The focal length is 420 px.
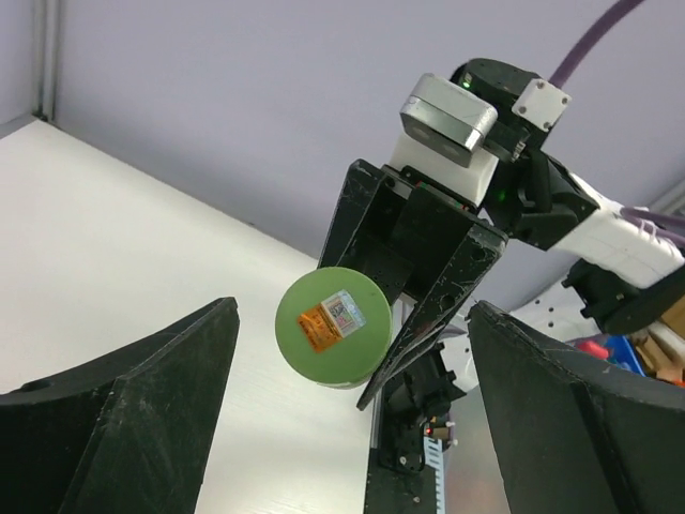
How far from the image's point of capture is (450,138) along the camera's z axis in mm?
197

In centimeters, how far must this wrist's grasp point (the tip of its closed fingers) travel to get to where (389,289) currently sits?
13.6

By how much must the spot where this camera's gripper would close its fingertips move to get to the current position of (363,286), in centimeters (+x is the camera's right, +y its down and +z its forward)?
(0.6, -0.7, 3.4)

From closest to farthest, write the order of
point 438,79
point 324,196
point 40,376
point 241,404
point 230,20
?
point 438,79 → point 40,376 → point 241,404 → point 230,20 → point 324,196

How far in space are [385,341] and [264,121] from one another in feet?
2.165

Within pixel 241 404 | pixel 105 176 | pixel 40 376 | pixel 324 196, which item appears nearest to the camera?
pixel 40 376

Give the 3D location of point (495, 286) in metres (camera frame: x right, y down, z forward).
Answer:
(0.325, 0.064, 0.922)

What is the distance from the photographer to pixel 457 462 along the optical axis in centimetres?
67.3

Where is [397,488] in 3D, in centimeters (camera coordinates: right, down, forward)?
(7.0, 32.7, 58.8)

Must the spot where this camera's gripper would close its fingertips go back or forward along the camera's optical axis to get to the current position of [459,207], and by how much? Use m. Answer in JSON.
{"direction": "forward", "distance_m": 0.087}

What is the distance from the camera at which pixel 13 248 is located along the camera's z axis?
553 millimetres

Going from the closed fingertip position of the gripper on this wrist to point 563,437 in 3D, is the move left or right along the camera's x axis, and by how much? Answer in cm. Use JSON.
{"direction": "right", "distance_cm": 4.2}

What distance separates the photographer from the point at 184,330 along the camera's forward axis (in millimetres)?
110

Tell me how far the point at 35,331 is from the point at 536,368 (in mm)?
588

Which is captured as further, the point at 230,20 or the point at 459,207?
the point at 230,20

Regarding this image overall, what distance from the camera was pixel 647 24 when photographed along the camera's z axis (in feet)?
1.883

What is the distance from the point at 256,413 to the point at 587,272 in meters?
0.465

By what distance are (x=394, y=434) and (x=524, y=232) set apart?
1.397 ft

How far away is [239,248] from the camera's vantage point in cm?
75.3

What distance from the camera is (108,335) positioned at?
539mm

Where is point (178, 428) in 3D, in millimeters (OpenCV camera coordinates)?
(-41, 41, 101)

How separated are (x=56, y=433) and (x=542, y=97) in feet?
0.714

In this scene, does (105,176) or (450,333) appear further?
(105,176)

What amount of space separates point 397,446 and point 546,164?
0.481 meters

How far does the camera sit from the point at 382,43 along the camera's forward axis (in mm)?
645

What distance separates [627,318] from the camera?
1.544ft

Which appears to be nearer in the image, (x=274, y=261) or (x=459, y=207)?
(x=459, y=207)
